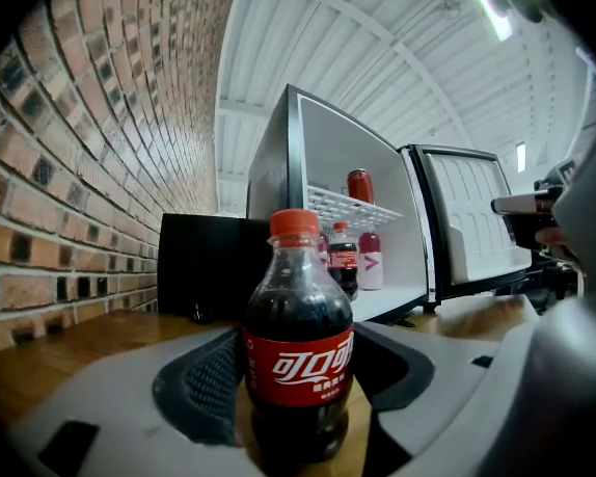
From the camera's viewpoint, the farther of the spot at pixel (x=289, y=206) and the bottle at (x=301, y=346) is the spot at pixel (x=289, y=206).
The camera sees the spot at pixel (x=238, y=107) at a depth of 58.6 inches.
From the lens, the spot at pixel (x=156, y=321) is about 10.7 inches away.
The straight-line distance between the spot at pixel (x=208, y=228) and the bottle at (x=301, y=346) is 20.3 inches.
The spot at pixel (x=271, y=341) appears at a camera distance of 2.4 inches.
